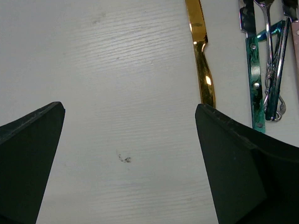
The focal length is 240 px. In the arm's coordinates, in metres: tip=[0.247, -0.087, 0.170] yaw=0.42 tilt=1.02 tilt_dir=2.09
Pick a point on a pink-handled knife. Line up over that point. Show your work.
Pink-handled knife: at (298, 33)
Going straight down, the gripper lands at: (152, 109)
Offset right in the image ~ 0.169 m
Offset up in the image ~ 0.088 m
Image right, in the arm's axes = (cos(yaw), sin(yaw)) = (cos(0.42), sin(0.42)) = (0.913, 0.408)
Image up, in the arm's axes = (-sin(yaw), cos(yaw)) = (-0.408, 0.913)
Move = offset right * image right + offset up * image up = 0.169 * (0.913, 0.408) + 0.088 * (-0.408, 0.913) = (0.118, 0.149) m
Goal = tip + move = (0.247, -0.087) + (0.118, 0.149) = (0.365, 0.062) m
Distance to move = sqrt(0.118**2 + 0.149**2) = 0.190 m
Already lined up (within 0.02 m)? 0.190 >= 0.02, so no
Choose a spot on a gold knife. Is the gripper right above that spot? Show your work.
Gold knife: at (198, 46)
Going straight down, the gripper lands at: (152, 109)
Offset right in the image ~ 0.057 m
Offset up in the image ~ 0.079 m
Image right, in the arm's axes = (cos(yaw), sin(yaw)) = (cos(0.42), sin(0.42)) = (0.913, 0.408)
Image up, in the arm's axes = (-sin(yaw), cos(yaw)) = (-0.408, 0.913)
Move = offset right * image right + offset up * image up = 0.057 * (0.913, 0.408) + 0.079 * (-0.408, 0.913) = (0.020, 0.095) m
Goal = tip + move = (0.247, -0.087) + (0.020, 0.095) = (0.267, 0.008) m
Distance to move = sqrt(0.020**2 + 0.095**2) = 0.097 m
Lined up (within 0.02 m)? 0.097 >= 0.02, so no
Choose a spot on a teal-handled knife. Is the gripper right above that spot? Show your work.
Teal-handled knife: at (251, 46)
Going straight down, the gripper lands at: (152, 109)
Offset right in the image ~ 0.117 m
Offset up in the image ~ 0.076 m
Image right, in the arm's axes = (cos(yaw), sin(yaw)) = (cos(0.42), sin(0.42)) = (0.913, 0.408)
Image up, in the arm's axes = (-sin(yaw), cos(yaw)) = (-0.408, 0.913)
Move = offset right * image right + offset up * image up = 0.117 * (0.913, 0.408) + 0.076 * (-0.408, 0.913) = (0.076, 0.117) m
Goal = tip + move = (0.247, -0.087) + (0.076, 0.117) = (0.323, 0.030) m
Distance to move = sqrt(0.076**2 + 0.117**2) = 0.140 m
Lined up (within 0.02 m)? 0.140 >= 0.02, so no
